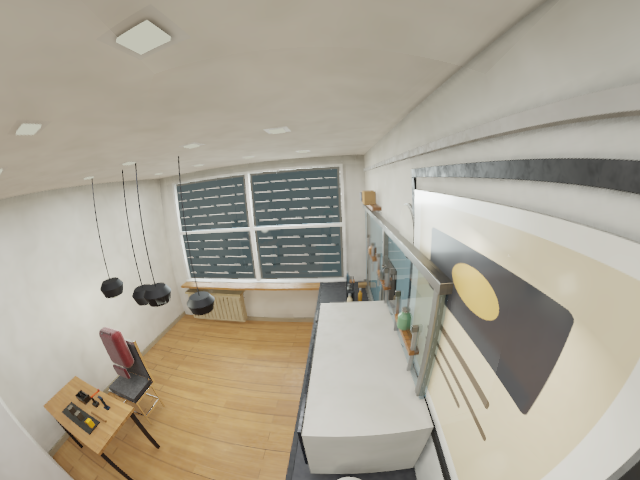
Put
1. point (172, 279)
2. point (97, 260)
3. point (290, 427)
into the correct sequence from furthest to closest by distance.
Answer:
point (172, 279), point (97, 260), point (290, 427)

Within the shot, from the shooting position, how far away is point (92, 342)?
2227 mm

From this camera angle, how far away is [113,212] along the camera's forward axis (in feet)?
9.614

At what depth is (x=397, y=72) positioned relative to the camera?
2.381 feet

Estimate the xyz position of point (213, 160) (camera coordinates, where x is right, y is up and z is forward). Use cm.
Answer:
(-141.3, 105.5, 293.5)

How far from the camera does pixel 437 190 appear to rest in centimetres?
102.5

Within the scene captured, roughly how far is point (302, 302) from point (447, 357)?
380.6 centimetres

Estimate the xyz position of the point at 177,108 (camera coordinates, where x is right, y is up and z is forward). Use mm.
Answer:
(-645, 596, 872)

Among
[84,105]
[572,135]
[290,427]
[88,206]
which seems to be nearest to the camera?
[572,135]

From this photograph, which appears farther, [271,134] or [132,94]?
[271,134]

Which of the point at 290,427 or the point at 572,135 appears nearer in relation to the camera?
the point at 572,135

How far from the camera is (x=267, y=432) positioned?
2146 mm

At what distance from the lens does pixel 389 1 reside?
0.334 meters

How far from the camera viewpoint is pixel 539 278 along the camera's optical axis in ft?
1.249

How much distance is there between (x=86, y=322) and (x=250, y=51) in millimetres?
3897

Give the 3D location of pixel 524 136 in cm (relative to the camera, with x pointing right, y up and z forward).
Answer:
(48.9, 24.7, 40.6)

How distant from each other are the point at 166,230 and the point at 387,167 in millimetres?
4403

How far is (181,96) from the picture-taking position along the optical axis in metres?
0.755

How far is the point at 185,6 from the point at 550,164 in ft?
2.659

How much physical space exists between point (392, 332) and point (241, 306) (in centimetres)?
338.4

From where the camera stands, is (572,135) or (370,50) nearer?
(572,135)

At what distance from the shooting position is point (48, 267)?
5.496ft

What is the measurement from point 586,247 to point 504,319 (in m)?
0.328
